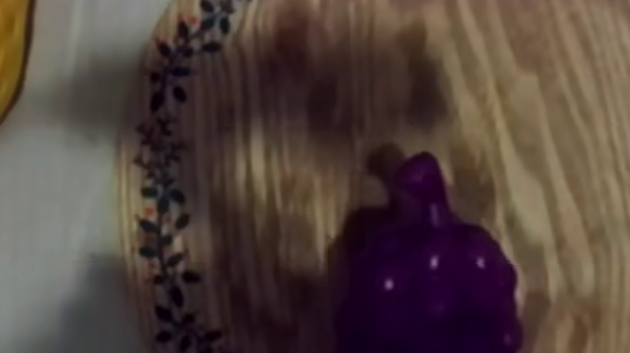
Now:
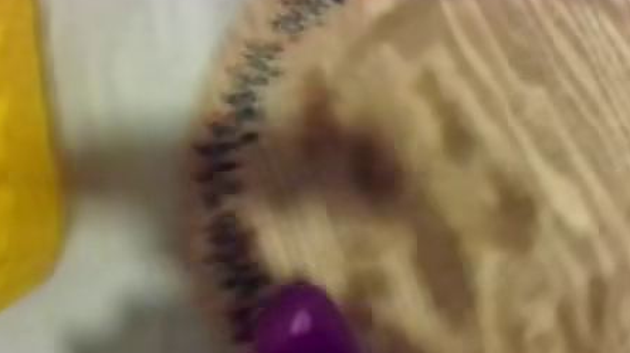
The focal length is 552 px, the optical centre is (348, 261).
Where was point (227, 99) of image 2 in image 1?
[204, 4]
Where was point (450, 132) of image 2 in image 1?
[424, 94]
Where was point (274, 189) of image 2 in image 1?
[225, 106]
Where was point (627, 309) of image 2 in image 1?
[564, 333]
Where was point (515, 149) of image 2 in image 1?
[489, 130]
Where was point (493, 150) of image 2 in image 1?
[464, 125]
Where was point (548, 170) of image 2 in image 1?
[518, 162]
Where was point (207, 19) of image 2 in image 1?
out of view
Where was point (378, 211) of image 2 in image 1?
[325, 156]
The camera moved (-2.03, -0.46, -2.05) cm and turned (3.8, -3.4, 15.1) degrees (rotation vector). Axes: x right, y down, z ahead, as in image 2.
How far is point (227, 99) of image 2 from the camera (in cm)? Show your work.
Same point in image 1: (204, 4)
Lens distortion: too large to triangulate
Depth by eye ≈ 26.4 cm
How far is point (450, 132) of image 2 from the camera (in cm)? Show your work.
Same point in image 1: (424, 94)
Lens distortion: too large to triangulate
Depth by eye ≈ 26.1 cm
